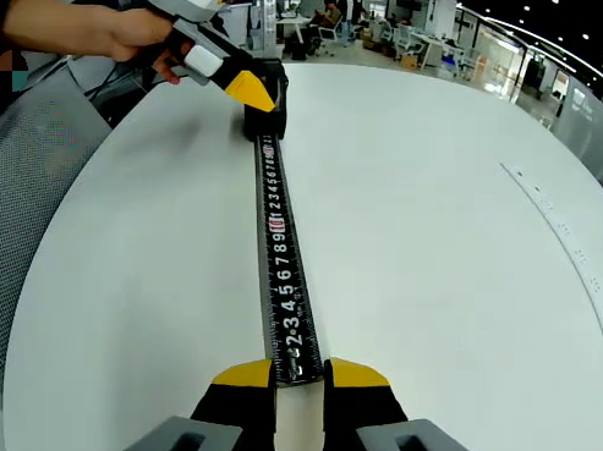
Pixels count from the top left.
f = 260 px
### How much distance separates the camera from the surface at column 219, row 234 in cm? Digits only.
18.2

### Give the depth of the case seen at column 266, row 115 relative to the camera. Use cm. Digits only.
24.8

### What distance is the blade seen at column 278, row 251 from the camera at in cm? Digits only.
16.1

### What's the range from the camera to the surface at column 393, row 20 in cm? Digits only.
381.0

